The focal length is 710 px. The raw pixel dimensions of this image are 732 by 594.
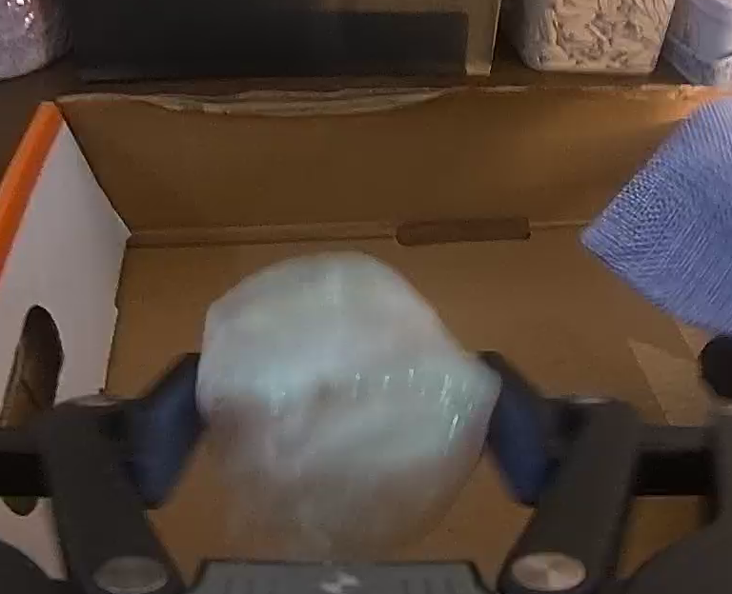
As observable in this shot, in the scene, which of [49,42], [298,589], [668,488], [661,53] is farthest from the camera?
[661,53]

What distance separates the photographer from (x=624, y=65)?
42.2 cm

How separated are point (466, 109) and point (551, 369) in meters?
0.102

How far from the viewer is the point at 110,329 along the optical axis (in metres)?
0.249

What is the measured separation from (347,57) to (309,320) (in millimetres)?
316

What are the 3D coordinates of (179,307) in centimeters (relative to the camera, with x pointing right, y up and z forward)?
(-7.0, -0.5, 26.3)

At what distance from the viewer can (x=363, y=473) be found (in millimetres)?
116

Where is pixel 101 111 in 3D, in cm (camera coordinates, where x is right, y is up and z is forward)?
(-9.7, 6.6, 24.1)

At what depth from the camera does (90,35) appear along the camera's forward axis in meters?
0.379

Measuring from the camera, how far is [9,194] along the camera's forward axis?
0.639 ft

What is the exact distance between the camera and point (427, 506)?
0.122 metres

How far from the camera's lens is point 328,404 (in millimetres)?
115

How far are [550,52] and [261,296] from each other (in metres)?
0.347

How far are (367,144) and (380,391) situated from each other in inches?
6.51

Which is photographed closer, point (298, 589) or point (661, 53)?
point (298, 589)

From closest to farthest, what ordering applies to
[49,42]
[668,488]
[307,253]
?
[668,488] → [307,253] → [49,42]

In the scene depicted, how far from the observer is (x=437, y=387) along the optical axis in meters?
0.117

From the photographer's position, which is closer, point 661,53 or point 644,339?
point 644,339

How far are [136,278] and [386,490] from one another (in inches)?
7.25

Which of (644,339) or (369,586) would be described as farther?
(644,339)

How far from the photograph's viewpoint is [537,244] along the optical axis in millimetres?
298

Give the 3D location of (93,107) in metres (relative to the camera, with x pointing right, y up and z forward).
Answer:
(-0.099, 0.067, 0.239)

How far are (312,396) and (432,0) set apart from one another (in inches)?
13.03
